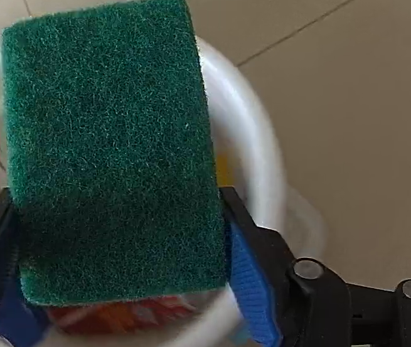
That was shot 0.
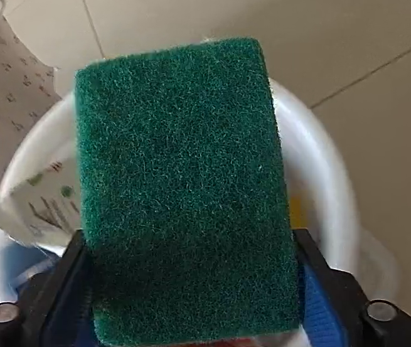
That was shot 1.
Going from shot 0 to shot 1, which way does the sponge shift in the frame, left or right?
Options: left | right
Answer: right
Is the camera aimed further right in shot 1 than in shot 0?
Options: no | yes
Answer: no
